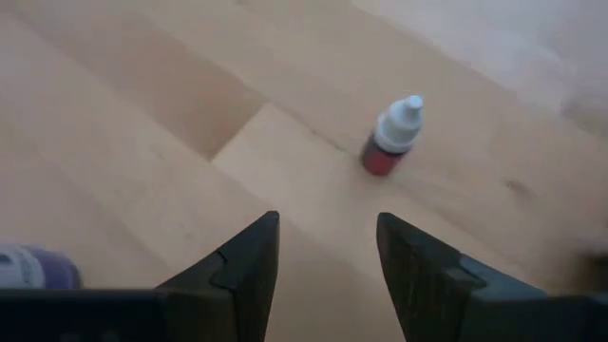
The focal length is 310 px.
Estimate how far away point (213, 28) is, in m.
0.20
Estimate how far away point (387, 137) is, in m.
0.13
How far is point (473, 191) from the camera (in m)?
0.16
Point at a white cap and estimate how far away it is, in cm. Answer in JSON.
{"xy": [400, 122], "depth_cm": 12.3}
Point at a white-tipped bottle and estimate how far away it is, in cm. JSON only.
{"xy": [391, 141], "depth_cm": 13.0}
